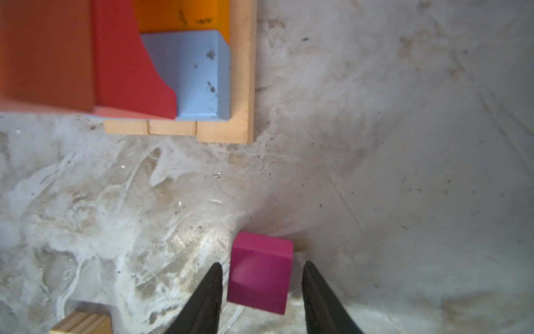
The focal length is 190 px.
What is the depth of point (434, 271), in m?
0.093
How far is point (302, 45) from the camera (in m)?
0.090
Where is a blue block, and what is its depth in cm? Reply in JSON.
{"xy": [190, 56], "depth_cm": 6.8}
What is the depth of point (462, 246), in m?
0.090
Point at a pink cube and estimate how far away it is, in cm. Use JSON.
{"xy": [262, 254], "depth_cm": 8.8}
